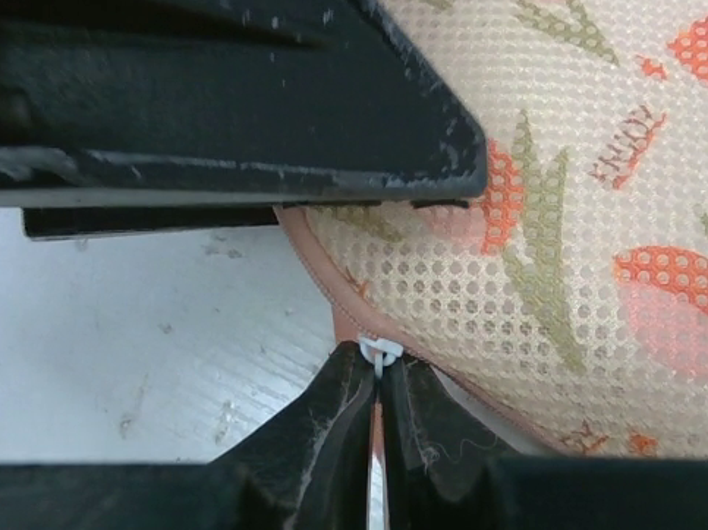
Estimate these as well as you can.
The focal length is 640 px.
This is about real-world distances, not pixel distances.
What distance separates the spot at [183, 347] from the spot at [629, 210]? Round it. 15 centimetres.
The spot at [629, 210]: more than 6 centimetres from the lens or not? Write 1 for yes and 0 for no. 1
Estimate the distance from the camera to the spot at [183, 347]. Round it. 22 centimetres.
please estimate depth for the spot at [543, 192]
Round it. 13 centimetres.
If you measured straight from the spot at [198, 223] to the spot at [543, 192] with a ruler, what would you get? Round it. 8 centimetres.
So is the spot at [198, 223] further from the camera than 23 centimetres, would you say? Write 1 for yes and 0 for no. 0
